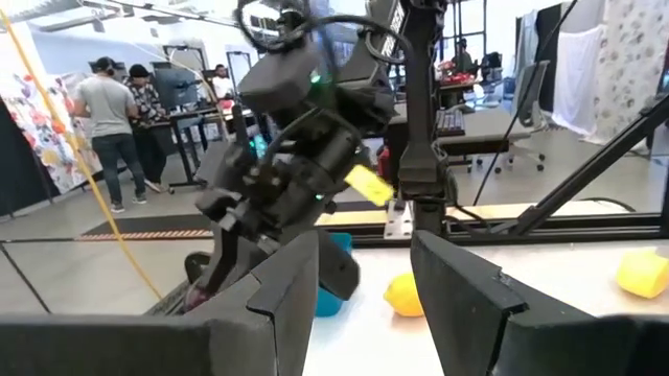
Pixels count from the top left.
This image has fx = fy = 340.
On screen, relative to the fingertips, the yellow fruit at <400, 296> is lower.
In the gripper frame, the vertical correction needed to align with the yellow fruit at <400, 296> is 0.210 meters down.
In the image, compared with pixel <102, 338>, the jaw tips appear higher.
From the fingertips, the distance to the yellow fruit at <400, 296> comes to 0.335 meters.
